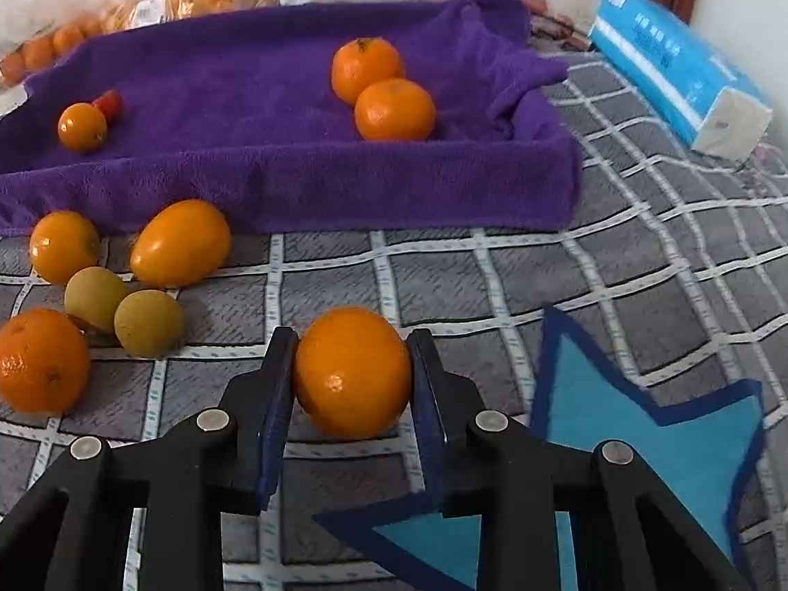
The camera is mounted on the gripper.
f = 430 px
Q: A guess about which side of the blue star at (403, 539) the small red fruit at (109, 101) is on turned out incorrect. Which side was guessed, right or left?
A. right B. left
A: A.
Q: Which of the orange at (353, 378) or the blue star survives longer if the picture is cropped downward from its top?
A. the orange B. the blue star
A: B.
Q: Which side edge of the frame is the blue tissue pack farthest from: left or right?
A. left B. right
A: A.
Q: If a scanner bar swept this photo starting at its right side, which would it pass over later, the blue tissue pack or the blue star?
A. the blue star B. the blue tissue pack
A: A.
Q: Dragging a cursor across the photo from the left edge to the right edge, which would it pass first, the orange at (353, 378) or the small red fruit at (109, 101)?
A. the orange B. the small red fruit
A: B.
Q: Turn the image a quarter turn anticlockwise: which of the small red fruit at (109, 101) or the blue star is then nearer the left-hand edge?
A. the blue star B. the small red fruit
A: B.
